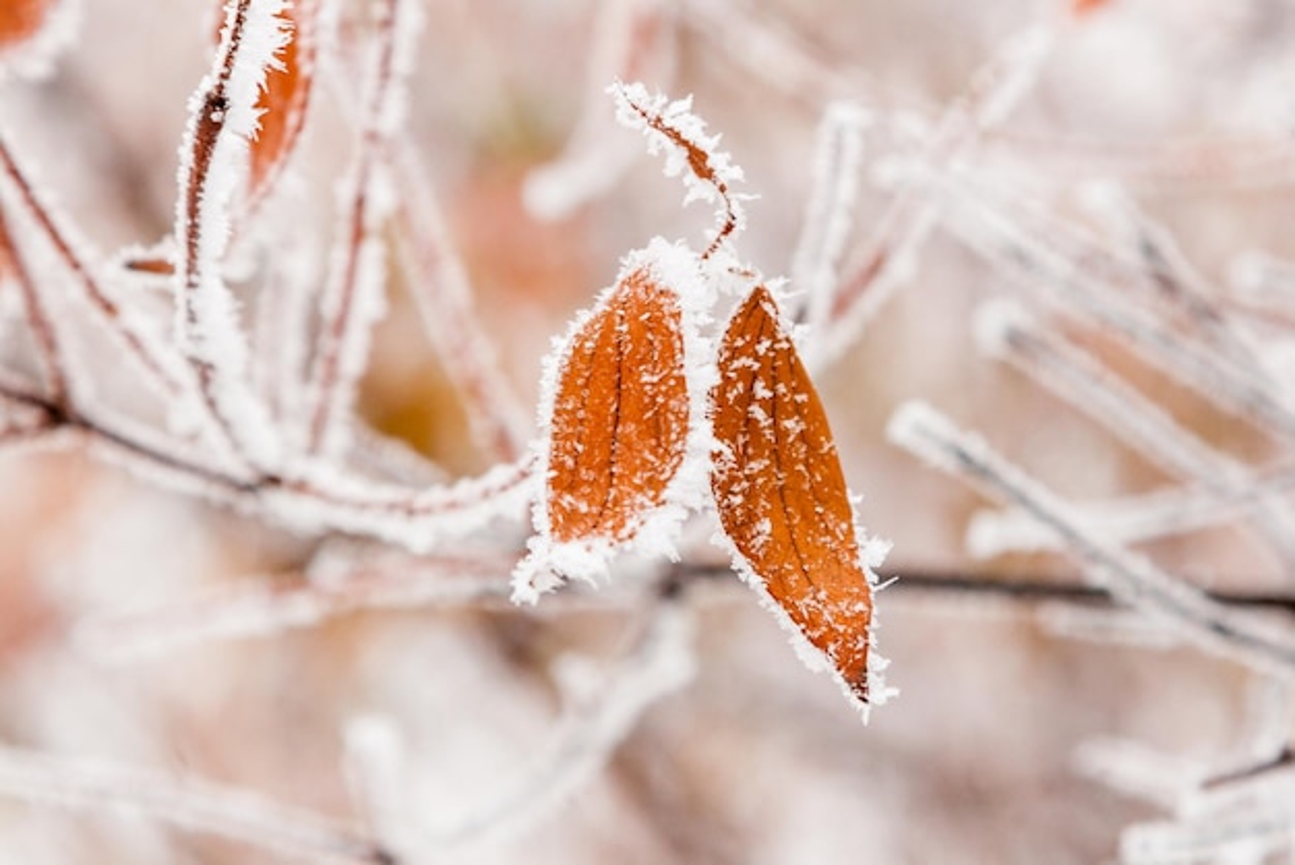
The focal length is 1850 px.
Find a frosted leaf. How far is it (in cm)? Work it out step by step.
Pixel: (789, 497)
Edge pixels: (739, 307), (863, 704)
Apparent span = √((863 - 739)² + (704 - 307)²) = 416 px
Real span ≈ 3.8 cm
Depth = focal length × real span / apparent span = 1850 × 3.8 / 416 = 16.9 cm
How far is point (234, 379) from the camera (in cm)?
21.6
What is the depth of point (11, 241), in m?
0.223
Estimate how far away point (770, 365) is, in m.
0.169
